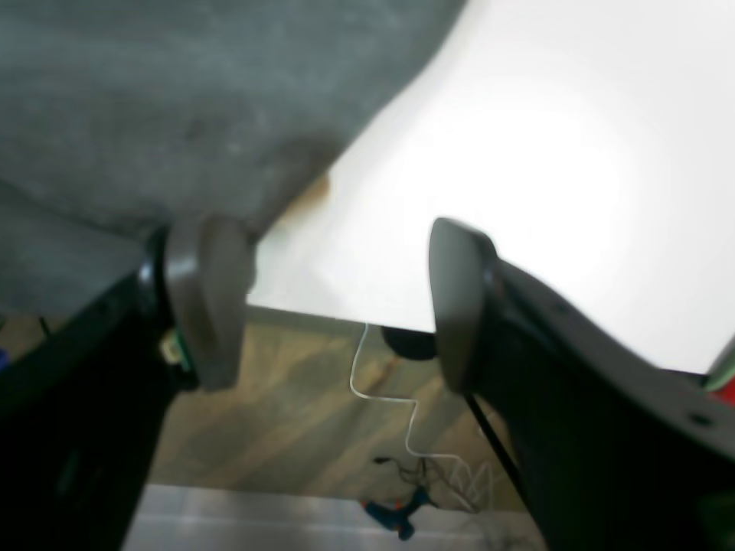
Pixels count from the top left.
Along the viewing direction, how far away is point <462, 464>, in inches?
Roughly 52.7 inches
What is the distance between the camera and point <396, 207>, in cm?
Roughly 14.5 centimetres
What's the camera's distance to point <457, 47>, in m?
Roughly 0.127 metres
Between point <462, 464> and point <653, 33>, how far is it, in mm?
Roughly 1392 millimetres
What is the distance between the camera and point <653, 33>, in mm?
Roughly 135 millimetres
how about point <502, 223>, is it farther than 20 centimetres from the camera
No
